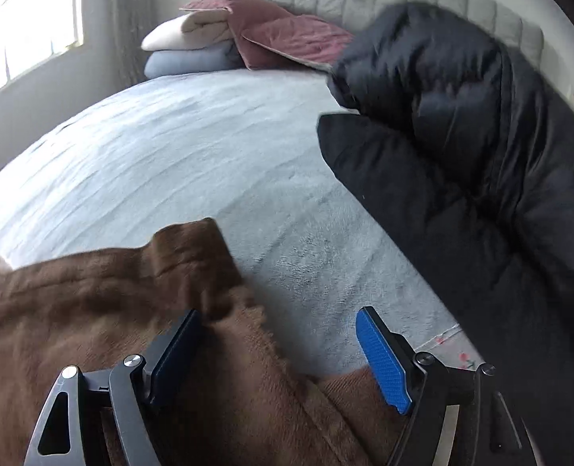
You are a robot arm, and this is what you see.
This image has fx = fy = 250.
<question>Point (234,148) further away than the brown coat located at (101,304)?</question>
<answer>Yep</answer>
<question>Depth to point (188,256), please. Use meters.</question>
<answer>Looks like 0.127 m.</answer>
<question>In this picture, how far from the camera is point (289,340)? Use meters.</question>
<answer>Roughly 0.120 m.</answer>
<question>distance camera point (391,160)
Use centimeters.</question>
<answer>Depth: 17.4 cm.</answer>
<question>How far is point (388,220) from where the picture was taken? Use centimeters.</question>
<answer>16.9 cm or so.</answer>
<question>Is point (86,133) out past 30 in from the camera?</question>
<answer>Nope</answer>
